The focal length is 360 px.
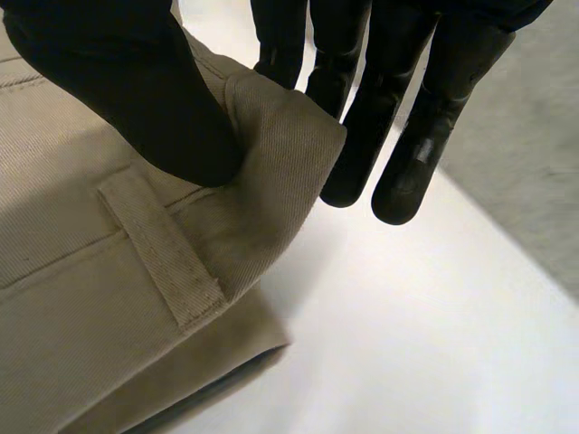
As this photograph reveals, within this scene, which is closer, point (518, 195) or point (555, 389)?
point (555, 389)

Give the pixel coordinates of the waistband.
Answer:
(272, 154)

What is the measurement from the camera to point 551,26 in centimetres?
46.8

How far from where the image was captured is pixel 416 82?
1.883 ft

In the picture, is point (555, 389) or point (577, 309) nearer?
point (555, 389)

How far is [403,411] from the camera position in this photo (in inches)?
9.15

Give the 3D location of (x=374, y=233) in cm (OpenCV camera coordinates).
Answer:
(8.6, 1.9, 34.8)

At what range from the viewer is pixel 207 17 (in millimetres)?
467

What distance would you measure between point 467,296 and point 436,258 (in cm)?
4.9

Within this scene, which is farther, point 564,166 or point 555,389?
point 564,166

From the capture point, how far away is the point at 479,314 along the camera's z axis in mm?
367

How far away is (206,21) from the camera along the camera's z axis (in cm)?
46.1

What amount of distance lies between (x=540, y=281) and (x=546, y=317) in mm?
98

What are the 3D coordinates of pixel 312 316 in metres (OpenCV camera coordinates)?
(0.018, 0.070, 0.244)

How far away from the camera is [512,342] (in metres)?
0.367

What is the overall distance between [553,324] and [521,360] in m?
0.152

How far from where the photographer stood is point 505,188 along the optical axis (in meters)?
0.564

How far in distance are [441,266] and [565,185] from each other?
29.9 centimetres
